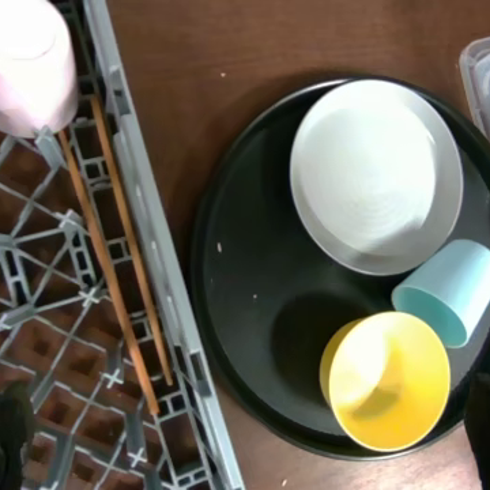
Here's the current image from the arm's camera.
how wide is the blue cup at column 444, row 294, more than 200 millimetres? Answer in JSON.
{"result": false}
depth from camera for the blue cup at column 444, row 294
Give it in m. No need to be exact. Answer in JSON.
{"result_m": 0.38}
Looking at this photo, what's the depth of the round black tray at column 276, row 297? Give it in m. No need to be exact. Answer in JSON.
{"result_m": 0.41}
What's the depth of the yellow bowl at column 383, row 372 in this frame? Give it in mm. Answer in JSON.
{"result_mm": 428}
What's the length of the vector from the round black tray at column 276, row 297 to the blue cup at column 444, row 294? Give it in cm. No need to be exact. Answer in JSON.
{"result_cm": 15}
